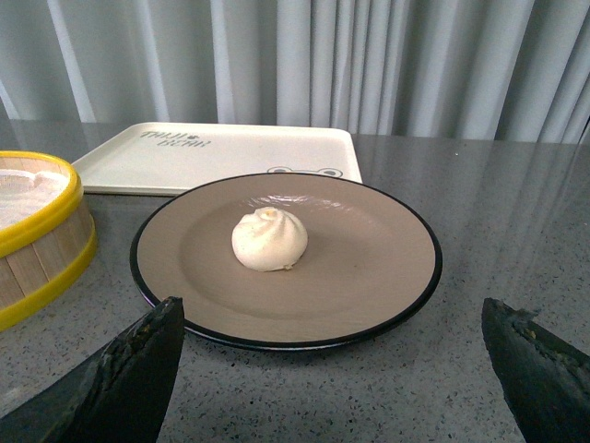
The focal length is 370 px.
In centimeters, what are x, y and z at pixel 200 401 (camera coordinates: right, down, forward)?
(-5.3, 9.9, 20.5)

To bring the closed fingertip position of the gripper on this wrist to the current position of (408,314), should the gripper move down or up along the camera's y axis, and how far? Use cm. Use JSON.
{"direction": "down", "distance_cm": 2.7}

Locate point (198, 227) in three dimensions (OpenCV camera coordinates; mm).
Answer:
(-81, 1, 306)

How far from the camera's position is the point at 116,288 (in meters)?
0.290

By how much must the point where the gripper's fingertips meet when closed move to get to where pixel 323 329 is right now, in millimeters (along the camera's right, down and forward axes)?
(7, 34, 98)

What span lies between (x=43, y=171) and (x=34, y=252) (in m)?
0.136

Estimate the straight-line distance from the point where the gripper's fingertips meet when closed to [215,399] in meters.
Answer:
0.141

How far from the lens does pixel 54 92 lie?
2.360 feet

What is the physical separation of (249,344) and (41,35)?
0.761 m

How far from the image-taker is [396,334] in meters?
0.252

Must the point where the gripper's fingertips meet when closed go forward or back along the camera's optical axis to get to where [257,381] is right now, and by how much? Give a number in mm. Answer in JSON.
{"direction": "forward", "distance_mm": 117}

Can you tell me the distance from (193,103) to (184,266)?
512 mm

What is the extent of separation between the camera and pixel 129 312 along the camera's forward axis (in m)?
0.267

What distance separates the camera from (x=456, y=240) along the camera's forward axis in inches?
14.31

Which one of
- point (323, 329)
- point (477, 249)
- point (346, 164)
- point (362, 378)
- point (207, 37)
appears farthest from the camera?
point (207, 37)

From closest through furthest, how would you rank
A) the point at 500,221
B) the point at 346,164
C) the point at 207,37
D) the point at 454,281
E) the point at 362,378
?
1. the point at 362,378
2. the point at 454,281
3. the point at 500,221
4. the point at 346,164
5. the point at 207,37

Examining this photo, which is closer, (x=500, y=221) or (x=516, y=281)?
(x=516, y=281)

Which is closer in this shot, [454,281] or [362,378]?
[362,378]

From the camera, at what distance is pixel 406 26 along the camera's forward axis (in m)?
0.577

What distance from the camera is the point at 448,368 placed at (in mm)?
229

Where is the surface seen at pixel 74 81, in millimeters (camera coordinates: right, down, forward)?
(-401, -262, 659)

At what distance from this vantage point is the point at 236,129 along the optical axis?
2.134ft

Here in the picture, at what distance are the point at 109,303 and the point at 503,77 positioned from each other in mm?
664

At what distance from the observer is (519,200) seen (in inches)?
17.60

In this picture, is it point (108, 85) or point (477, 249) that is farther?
point (108, 85)

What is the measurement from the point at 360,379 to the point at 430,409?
0.134ft

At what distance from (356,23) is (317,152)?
21.1 centimetres
